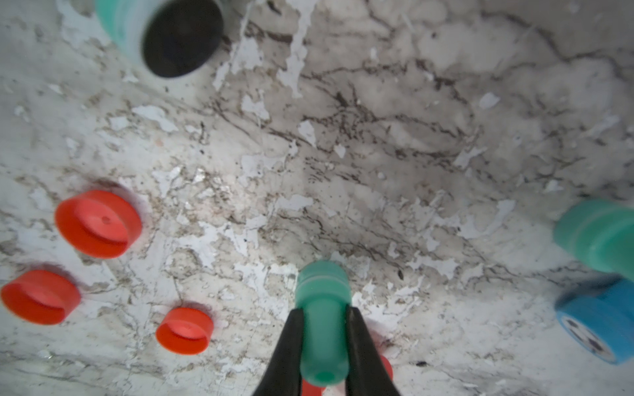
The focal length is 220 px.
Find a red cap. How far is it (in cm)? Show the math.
Location: (97, 221)
Edge pixels: (74, 247), (120, 197)
Span in the image = √((120 − 74)² + (247 − 197)²) = 68 px
Physical span ≈ 2.8 cm
Distance = focal length × physical span ÷ span in the image = 220 × 2.8 ÷ 68 = 9.1 cm
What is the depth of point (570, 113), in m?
0.08
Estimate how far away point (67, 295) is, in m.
0.10
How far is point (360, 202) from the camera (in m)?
0.10
